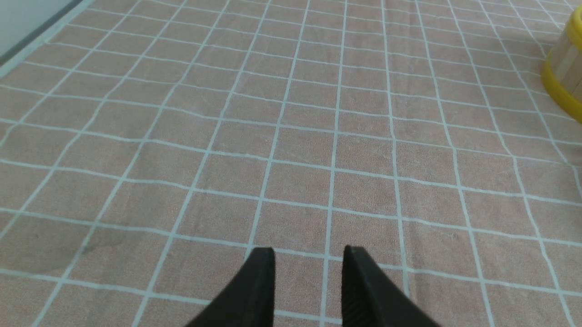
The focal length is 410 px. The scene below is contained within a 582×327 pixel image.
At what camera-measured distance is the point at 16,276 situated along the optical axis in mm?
219

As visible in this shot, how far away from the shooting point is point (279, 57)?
413 millimetres

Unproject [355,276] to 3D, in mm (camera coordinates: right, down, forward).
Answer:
(14, 25, 97)

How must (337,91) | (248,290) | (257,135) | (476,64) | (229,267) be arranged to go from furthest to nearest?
(476,64)
(337,91)
(257,135)
(229,267)
(248,290)

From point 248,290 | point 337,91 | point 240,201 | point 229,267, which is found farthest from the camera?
point 337,91

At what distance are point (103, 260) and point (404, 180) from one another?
207mm

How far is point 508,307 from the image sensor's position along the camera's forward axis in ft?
0.781

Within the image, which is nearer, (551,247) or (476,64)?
(551,247)

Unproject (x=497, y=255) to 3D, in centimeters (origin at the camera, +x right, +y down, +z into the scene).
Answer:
(13.1, 5.6, 26.5)

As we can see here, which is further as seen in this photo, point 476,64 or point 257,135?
point 476,64

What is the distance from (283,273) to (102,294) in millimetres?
97

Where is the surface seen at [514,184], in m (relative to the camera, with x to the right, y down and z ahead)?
(0.169, 0.012, 0.317)

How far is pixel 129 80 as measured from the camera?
0.360 meters

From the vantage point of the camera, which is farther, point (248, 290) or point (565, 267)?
point (565, 267)

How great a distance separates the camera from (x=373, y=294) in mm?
87

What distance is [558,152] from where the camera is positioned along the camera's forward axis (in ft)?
1.150

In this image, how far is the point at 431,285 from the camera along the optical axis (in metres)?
0.243

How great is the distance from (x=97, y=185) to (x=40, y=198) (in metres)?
0.033

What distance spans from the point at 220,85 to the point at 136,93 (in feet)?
0.234

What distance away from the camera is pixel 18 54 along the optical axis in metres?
0.376

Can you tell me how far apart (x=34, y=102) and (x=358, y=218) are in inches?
10.56

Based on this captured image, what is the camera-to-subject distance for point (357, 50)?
1.449 ft

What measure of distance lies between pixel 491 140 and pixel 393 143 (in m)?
0.090
